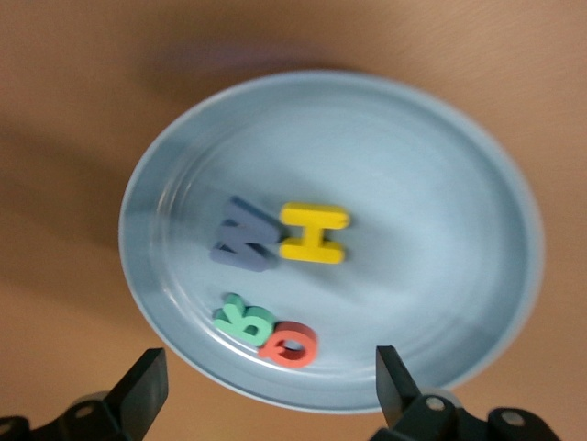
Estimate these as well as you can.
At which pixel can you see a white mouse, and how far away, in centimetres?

I can't find the white mouse in this picture.

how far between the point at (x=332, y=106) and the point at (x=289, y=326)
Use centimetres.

About 12.8 cm.

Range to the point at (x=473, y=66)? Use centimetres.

13.8 cm, roughly.

